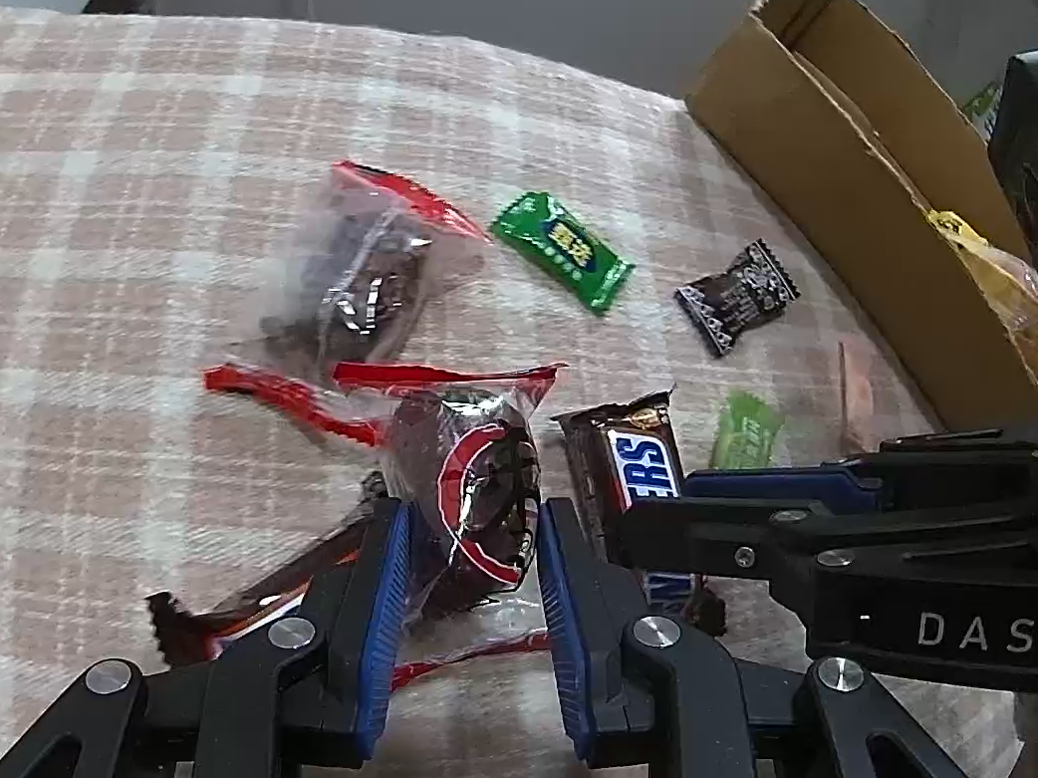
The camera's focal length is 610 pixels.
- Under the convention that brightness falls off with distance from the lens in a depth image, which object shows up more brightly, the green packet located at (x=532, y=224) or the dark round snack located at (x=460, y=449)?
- the dark round snack
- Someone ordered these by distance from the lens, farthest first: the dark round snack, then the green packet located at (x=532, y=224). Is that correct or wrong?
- wrong
